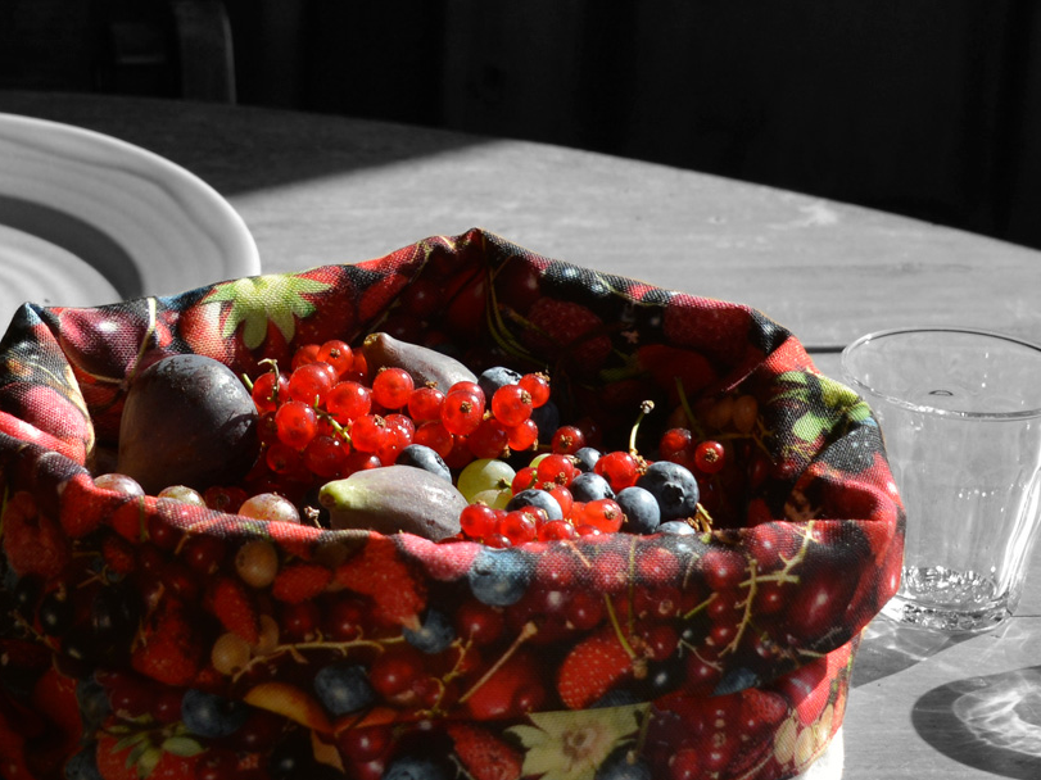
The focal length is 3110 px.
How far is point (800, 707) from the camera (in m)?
0.78
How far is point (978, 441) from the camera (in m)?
0.90
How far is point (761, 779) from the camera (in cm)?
78.3
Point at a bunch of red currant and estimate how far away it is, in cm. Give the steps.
Position in the image: (381, 415)
Endpoints: (262, 412), (537, 425)
Size in the image = sqrt((537 - 262)^2 + (425 - 412)^2) = 275 px
True size ≈ 7.3 cm
Distance = focal length * true size / size in the image = 3110 * 7.3 / 275 = 82.6 cm
